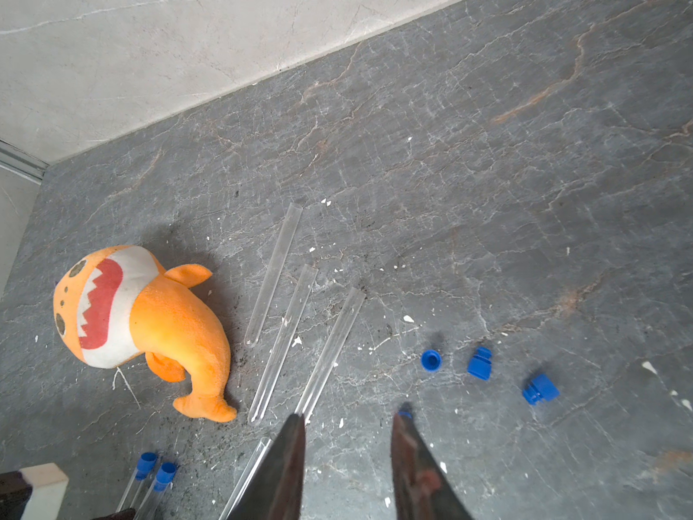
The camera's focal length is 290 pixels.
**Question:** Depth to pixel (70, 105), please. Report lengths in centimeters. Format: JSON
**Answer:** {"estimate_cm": 49.8}

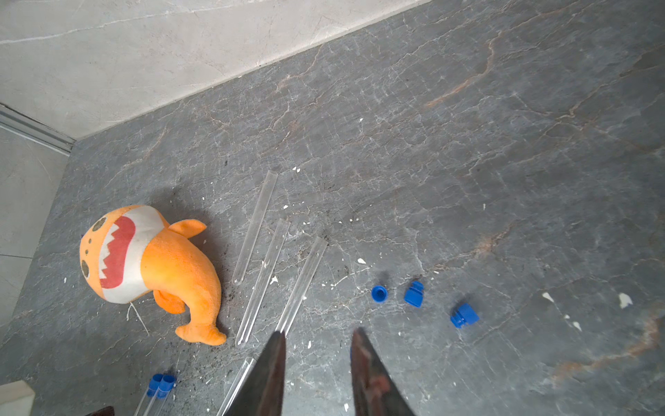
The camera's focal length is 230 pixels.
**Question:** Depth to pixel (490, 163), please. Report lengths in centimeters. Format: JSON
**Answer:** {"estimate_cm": 24.2}

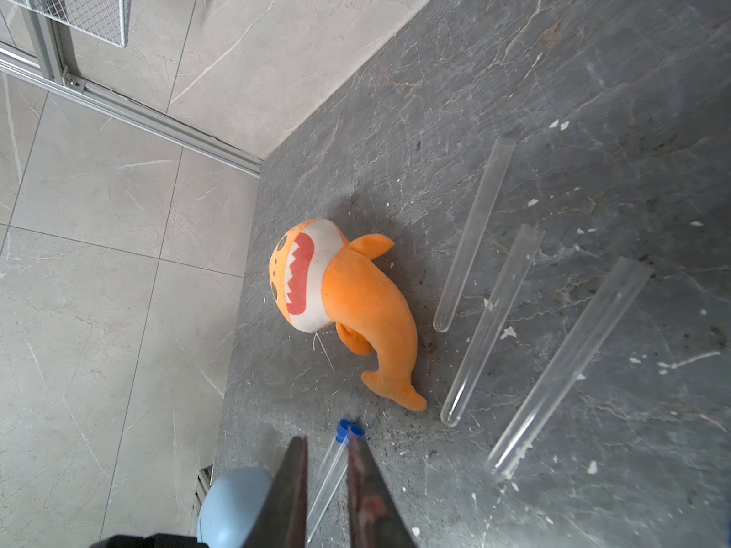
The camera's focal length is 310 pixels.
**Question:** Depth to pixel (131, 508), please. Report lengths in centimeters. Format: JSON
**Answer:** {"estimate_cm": 57.2}

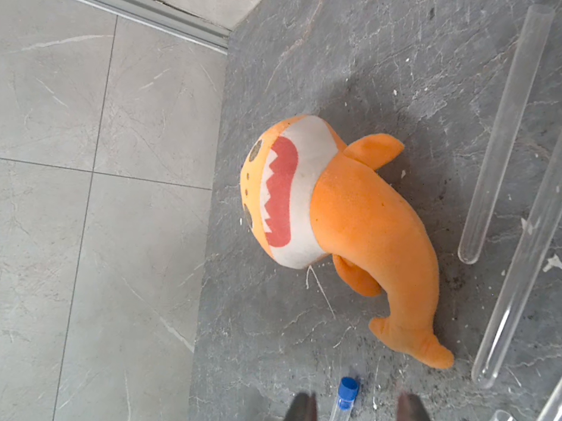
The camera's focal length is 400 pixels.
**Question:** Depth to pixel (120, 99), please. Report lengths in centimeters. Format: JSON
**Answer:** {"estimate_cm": 73.9}

